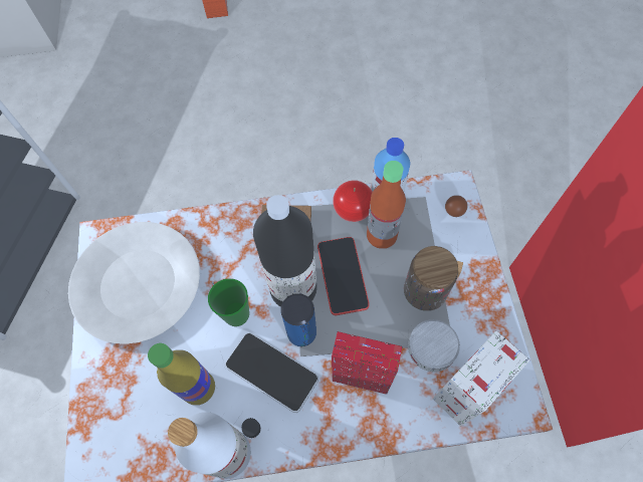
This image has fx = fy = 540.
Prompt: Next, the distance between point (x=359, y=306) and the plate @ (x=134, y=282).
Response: Estimated: 42.4 cm.

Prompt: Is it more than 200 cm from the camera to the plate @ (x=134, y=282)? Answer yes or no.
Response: no

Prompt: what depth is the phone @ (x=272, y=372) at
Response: The camera is 93.4 cm from the phone @ (x=272, y=372).

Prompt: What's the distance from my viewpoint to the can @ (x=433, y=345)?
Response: The can @ (x=433, y=345) sits about 91.9 cm away.

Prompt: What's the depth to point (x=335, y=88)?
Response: I'd say 203.0 cm.

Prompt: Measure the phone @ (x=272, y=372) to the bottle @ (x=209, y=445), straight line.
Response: approx 26.5 cm

